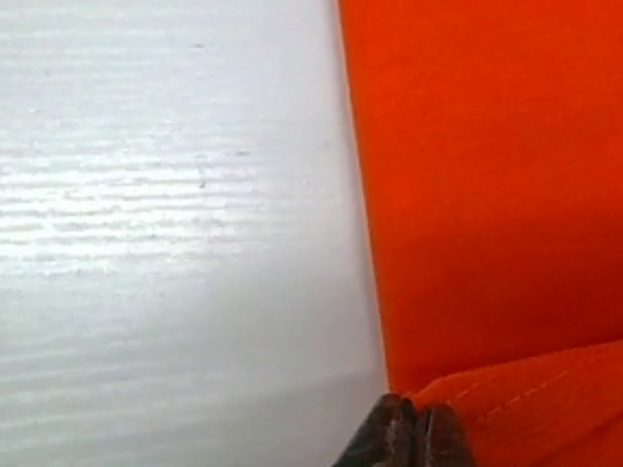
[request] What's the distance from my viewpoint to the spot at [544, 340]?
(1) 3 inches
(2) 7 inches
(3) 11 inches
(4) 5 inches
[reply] (2) 7 inches
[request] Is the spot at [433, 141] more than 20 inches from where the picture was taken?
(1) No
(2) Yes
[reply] (1) No
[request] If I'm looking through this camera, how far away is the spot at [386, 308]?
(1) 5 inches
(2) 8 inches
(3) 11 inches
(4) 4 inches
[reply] (2) 8 inches
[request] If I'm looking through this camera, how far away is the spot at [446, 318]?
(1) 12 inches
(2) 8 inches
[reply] (2) 8 inches
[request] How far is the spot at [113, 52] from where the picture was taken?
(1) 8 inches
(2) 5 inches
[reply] (1) 8 inches
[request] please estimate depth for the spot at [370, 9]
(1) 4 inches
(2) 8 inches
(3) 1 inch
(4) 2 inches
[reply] (2) 8 inches
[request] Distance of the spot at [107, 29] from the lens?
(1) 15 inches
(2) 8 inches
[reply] (2) 8 inches
